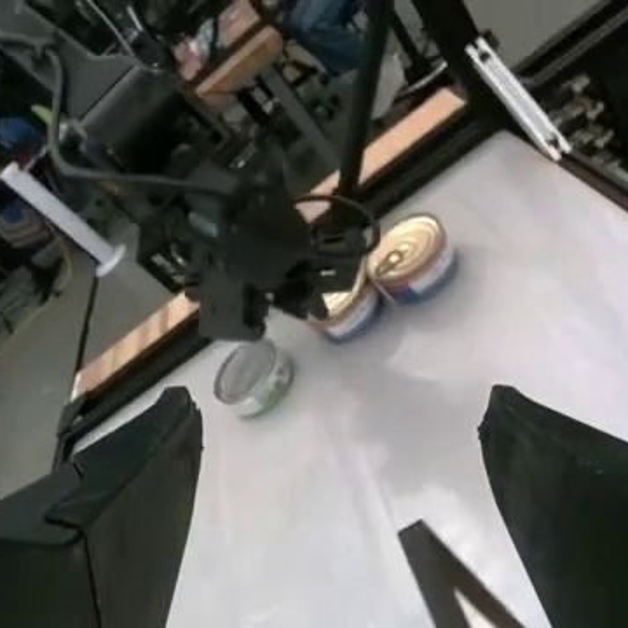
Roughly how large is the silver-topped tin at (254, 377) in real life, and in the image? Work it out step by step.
True span ≈ 8.1 cm
Opposite edges: (230, 408), (278, 348)
Span in the image = √((278 − 230)² + (408 − 348)²) = 77 px
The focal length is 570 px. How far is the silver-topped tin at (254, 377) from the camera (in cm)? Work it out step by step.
Depth = focal length × true span / span in the image = 570 × 8.1 / 77 = 60.0 cm
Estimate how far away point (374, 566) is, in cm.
41.4
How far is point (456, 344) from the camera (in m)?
0.498
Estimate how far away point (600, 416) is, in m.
0.377
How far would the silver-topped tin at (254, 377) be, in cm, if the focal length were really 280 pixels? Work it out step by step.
Depth = focal length × true span / span in the image = 280 × 8.1 / 77 = 29.5 cm
